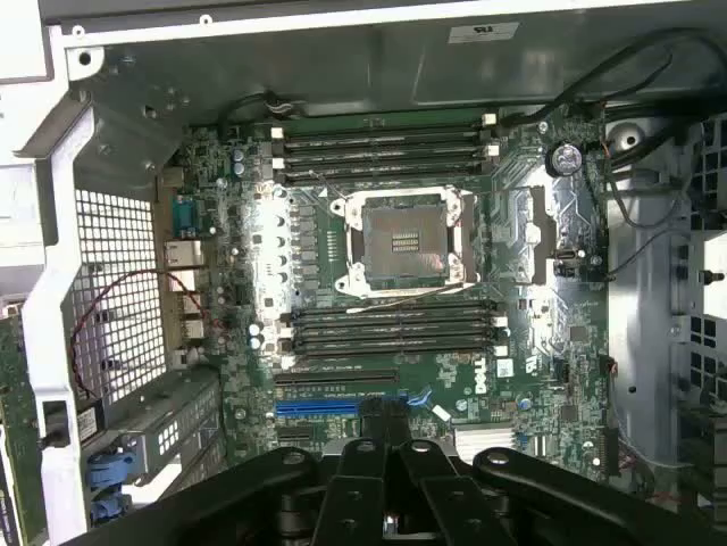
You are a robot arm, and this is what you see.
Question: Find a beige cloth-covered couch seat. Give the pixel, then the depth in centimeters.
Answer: I'd need a view that shows the beige cloth-covered couch seat, and this one doesn't.

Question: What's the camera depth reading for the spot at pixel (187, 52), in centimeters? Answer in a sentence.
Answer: That's 20.3 centimetres.

